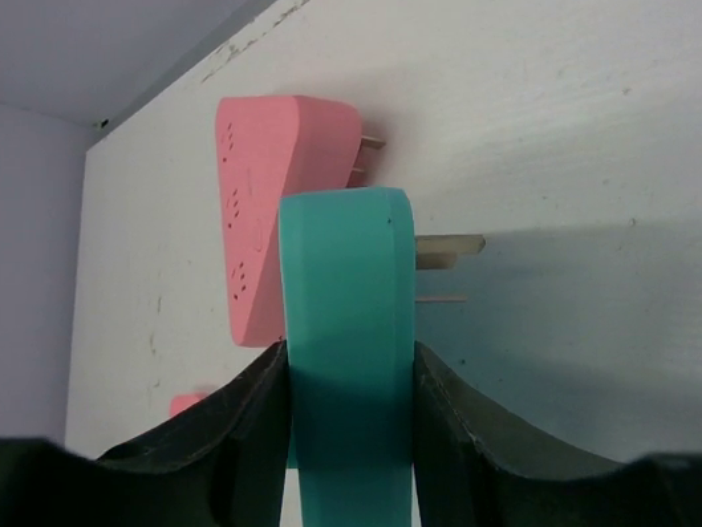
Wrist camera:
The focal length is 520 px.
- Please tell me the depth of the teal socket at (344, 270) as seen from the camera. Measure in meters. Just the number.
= 0.112
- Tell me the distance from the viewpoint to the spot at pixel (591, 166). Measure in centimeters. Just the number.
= 16.9
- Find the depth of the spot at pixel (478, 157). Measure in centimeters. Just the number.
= 20.5
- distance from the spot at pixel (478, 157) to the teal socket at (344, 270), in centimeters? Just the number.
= 11.4
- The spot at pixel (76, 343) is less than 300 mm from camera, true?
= no
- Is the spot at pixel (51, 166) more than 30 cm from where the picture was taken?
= yes
